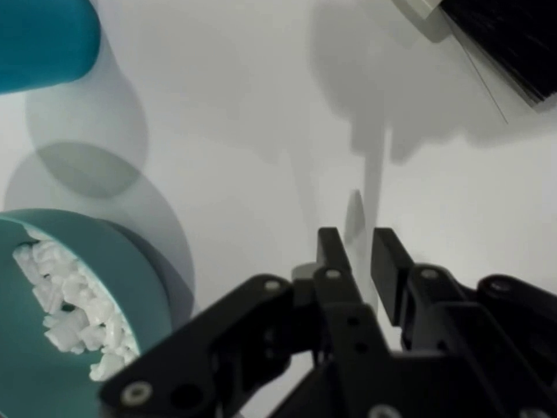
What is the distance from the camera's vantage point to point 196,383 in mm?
86

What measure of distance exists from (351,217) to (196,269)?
11.9 centimetres

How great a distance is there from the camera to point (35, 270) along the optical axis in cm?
31.7

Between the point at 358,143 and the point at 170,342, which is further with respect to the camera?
the point at 358,143

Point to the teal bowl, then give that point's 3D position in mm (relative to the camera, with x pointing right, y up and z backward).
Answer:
[0, 314], at (-208, -79, -317)

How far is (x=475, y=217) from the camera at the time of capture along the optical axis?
0.23 metres

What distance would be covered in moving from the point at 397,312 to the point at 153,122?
20.4cm

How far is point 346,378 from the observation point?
0.256 ft

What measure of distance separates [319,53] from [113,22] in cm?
13.5

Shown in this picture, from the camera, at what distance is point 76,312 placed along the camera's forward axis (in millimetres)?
322

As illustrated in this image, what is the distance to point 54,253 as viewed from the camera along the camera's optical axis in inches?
11.52

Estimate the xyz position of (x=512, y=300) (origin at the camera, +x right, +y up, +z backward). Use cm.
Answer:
(6.2, -2.4, -11.4)

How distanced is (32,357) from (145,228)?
5.14 inches

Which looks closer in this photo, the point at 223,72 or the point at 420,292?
the point at 420,292

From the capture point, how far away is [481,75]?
0.21 meters

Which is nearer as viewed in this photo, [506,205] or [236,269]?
[506,205]

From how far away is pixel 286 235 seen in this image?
26.9 cm

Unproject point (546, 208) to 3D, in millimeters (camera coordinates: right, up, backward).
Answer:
(134, 0, -214)
